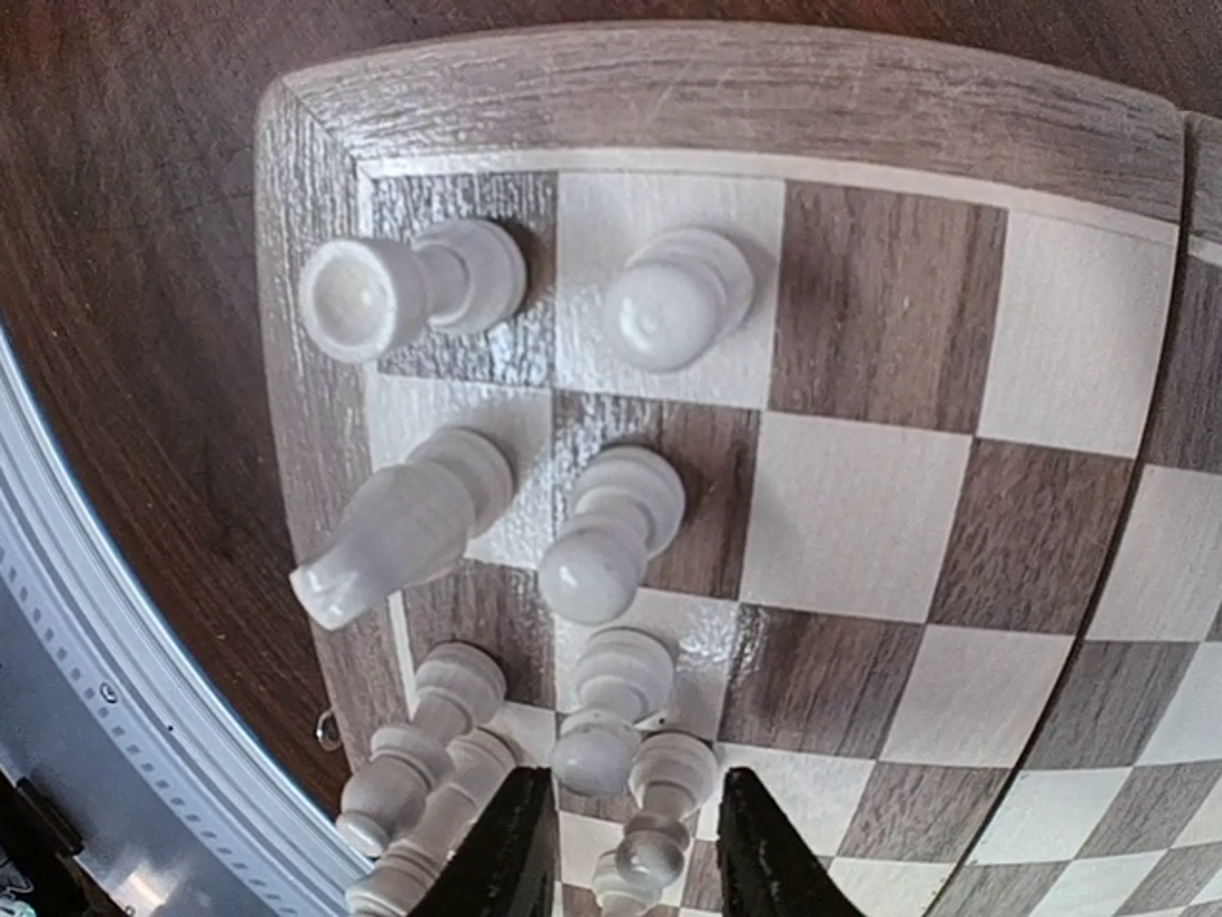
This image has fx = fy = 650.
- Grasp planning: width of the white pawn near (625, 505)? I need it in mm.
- 11 millimeters.
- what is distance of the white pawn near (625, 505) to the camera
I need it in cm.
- 8.3 centimeters.
